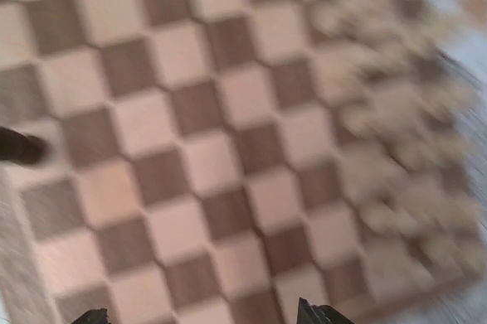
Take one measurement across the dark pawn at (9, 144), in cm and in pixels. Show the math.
Actual size ≈ 1.3 cm
Opposite edges: (7, 160), (12, 130)
Size in pixels = √((12 - 7)² + (160 - 130)²) = 30 px
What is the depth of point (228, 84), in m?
0.199
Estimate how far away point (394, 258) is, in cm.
22.1
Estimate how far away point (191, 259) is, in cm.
20.1
